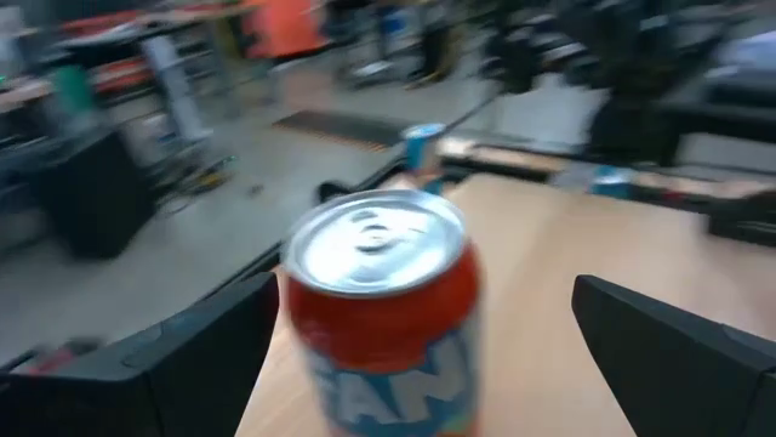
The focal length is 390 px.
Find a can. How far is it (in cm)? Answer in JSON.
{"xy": [421, 135], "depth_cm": 55.2}
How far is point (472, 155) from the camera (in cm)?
74.3
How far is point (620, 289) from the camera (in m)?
0.093
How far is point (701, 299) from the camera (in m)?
0.245
